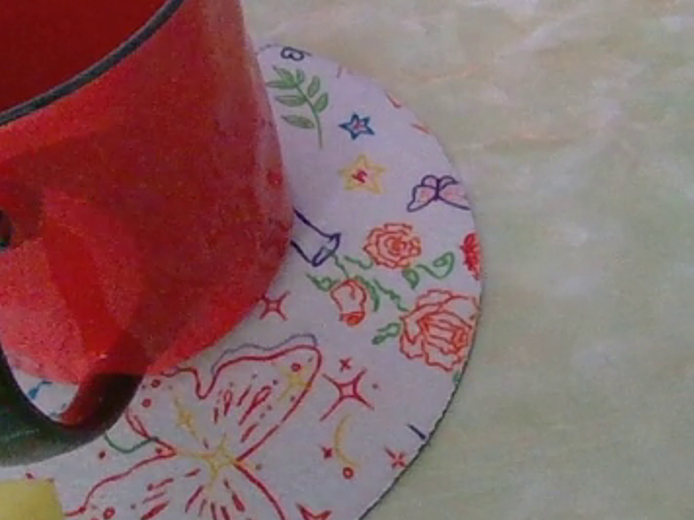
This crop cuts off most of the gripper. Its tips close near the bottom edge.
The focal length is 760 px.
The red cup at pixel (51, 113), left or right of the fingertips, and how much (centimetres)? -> left by 5.6 centimeters
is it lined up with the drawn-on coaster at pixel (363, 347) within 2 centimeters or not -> no
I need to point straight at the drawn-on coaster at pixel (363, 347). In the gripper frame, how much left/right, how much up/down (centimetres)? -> left by 1.7 centimeters, down by 3.1 centimeters
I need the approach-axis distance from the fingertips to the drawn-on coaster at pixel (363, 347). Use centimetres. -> 7.9 centimeters
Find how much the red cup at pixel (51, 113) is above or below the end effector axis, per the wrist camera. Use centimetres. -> up by 3.9 centimeters
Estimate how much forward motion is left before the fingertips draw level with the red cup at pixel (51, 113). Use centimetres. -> 3.7 centimeters
